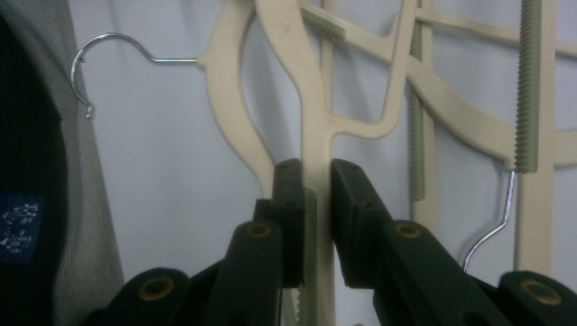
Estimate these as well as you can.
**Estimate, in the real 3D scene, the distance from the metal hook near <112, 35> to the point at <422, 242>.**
0.200 m

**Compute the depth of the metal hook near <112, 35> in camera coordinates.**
0.177 m

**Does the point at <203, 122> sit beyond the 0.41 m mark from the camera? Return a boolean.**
false

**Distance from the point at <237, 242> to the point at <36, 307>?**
0.252 m

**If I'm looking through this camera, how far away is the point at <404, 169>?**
0.159 m

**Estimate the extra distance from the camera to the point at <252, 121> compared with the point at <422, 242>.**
0.101 m

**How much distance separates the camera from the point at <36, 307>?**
0.219 m

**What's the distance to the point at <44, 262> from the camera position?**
0.215 m

